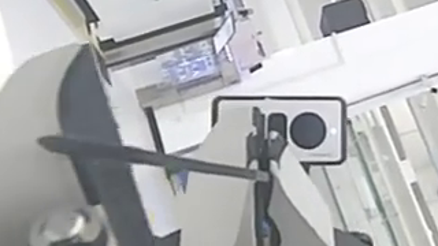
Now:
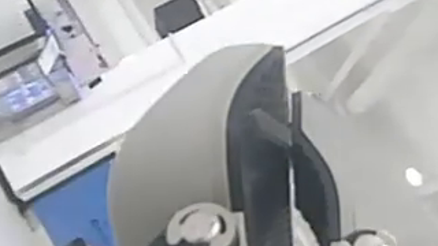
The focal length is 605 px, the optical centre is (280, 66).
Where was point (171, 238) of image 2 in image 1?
moved
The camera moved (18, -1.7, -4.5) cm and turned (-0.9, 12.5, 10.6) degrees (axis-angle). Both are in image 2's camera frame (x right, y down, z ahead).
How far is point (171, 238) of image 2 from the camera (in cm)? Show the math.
Same point in image 1: it moved, so can't triangulate
Depth ~ 9.0 cm
